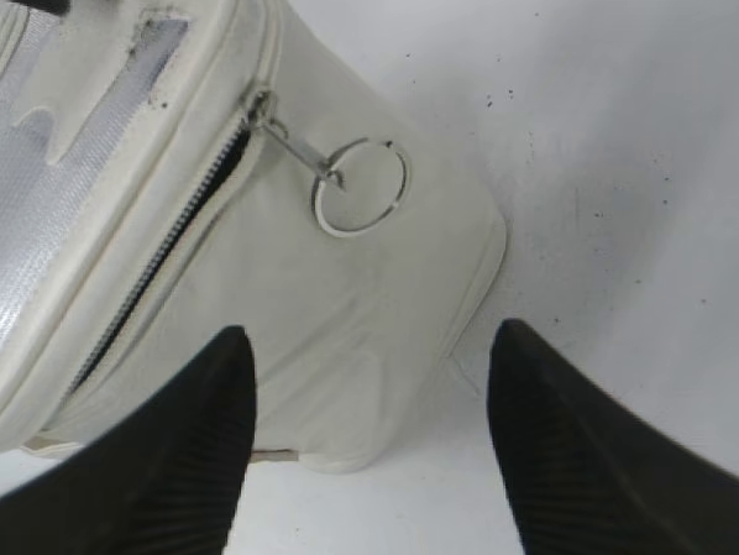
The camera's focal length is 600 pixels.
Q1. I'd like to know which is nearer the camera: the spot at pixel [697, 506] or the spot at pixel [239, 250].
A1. The spot at pixel [697, 506].

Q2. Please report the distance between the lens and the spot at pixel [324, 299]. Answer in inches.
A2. 7.5 inches.

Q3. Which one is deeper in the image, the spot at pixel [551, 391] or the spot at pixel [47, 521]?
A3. The spot at pixel [551, 391].

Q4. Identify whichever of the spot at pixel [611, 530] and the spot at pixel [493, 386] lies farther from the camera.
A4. The spot at pixel [493, 386].

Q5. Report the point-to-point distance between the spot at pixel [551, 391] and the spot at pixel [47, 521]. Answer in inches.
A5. 2.6 inches.

